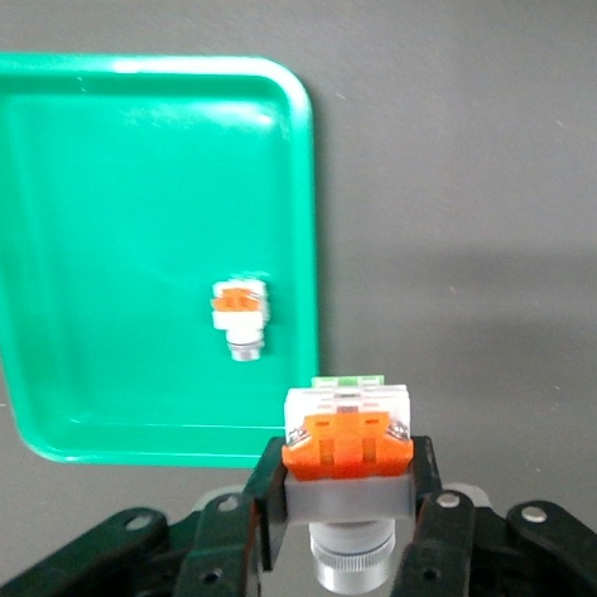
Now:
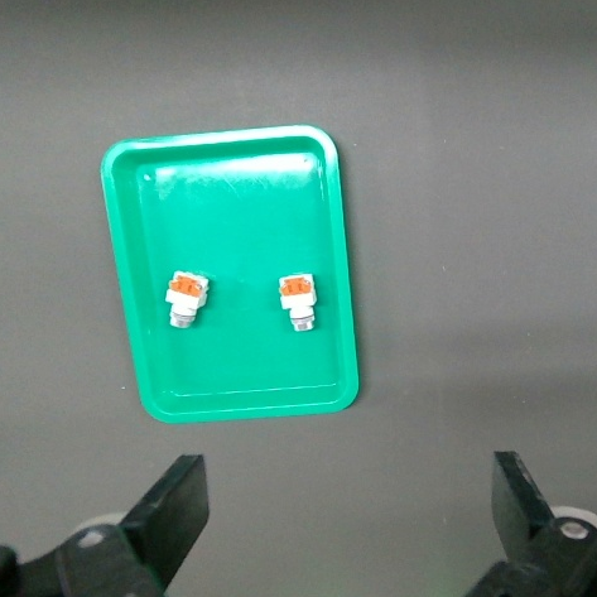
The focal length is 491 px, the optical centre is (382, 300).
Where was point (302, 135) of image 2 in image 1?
[261, 75]
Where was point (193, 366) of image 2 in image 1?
[96, 388]
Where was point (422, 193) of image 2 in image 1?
[433, 180]
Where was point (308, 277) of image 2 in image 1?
[257, 286]
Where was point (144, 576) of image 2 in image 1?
on the gripper
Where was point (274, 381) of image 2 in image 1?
[206, 417]
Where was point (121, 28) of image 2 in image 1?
out of view
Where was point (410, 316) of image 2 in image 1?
[399, 349]
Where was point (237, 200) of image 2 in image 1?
[161, 163]
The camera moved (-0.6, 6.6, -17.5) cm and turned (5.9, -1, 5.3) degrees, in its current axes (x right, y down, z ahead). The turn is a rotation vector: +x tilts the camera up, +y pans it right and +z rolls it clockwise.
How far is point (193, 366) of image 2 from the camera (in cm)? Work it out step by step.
Match in image 1: (96, 388)
Lens distortion: small
Without the rotation = (96, 388) rotated by (-5.9, 1, -5.3) degrees = (112, 467)
Shift in y = 467 - 366 = 101 px
Pixels from centre = 467 - 300 = 167 px
Depth = (focal length · move down - pixels from centre · move ahead) / shift = (491 · 6.6 - 167 · (-17.5)) / 101 = (3240.6 - (-2922.5)) / 101 = 6163.1 / 101 = 61.0 cm
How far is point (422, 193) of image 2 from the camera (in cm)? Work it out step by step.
Match in image 1: (433, 180)
Lens distortion: small
Without the rotation = (433, 180) rotated by (-5.9, 1, -5.3) degrees = (432, 228)
Shift in y = 228 - 193 = 35 px
Pixels from centre = 228 - 300 = -72 px
Depth = (focal length · move down - pixels from centre · move ahead) / shift = (491 · 6.6 - (-72) · (-17.5)) / 35 = (3240.6 - 1260) / 35 = 1980.6 / 35 = 56.6 cm
